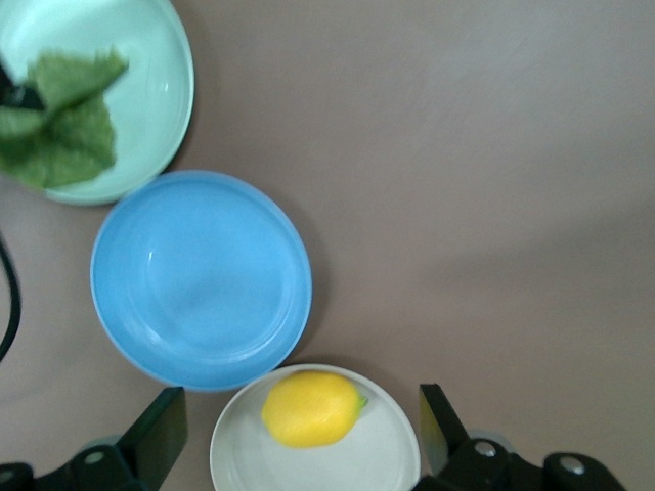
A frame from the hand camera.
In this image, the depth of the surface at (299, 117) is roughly 34.2 centimetres.
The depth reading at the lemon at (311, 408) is 33.6 centimetres.
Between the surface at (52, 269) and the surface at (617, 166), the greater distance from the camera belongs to the surface at (52, 269).
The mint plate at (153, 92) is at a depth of 35.4 centimetres.
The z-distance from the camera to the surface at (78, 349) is 40.8 centimetres.
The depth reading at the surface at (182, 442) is 14.6 centimetres.
